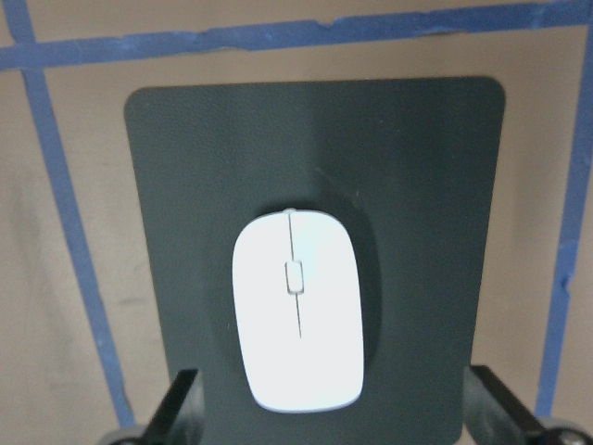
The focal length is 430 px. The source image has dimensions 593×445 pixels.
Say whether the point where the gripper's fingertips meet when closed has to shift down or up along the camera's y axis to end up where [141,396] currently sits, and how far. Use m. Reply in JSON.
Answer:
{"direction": "down", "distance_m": 0.041}

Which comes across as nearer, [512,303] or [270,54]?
[270,54]

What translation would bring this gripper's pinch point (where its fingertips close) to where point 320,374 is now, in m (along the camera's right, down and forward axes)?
(-0.001, 0.016, 0.051)

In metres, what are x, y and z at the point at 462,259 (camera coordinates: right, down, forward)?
(0.081, 0.018, 0.213)

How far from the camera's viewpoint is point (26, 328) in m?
0.228

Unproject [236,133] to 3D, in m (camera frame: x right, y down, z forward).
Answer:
(-0.027, -0.039, 0.192)

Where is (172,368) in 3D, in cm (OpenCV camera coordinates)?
(-6.9, 8.0, 23.6)

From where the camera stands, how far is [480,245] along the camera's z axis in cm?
21.1

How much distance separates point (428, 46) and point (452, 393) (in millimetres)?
183

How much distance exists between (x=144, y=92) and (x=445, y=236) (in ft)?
0.502

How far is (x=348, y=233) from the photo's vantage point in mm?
208

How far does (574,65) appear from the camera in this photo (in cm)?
18.3

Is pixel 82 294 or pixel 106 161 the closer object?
pixel 106 161

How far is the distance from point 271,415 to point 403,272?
114 millimetres

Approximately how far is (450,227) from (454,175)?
0.026 m

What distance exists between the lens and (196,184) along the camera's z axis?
200 mm

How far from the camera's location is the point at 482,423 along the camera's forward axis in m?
0.130

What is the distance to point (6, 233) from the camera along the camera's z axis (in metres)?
0.209

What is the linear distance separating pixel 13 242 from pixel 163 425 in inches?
5.94

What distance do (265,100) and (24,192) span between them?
0.122 meters

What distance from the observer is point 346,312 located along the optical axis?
0.649 feet

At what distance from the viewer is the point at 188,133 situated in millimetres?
192

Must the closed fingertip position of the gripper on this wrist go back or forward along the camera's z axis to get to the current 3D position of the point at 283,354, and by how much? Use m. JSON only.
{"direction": "forward", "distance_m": 0.046}

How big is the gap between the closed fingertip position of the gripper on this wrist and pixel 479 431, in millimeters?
52

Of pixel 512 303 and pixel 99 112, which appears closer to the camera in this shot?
pixel 99 112
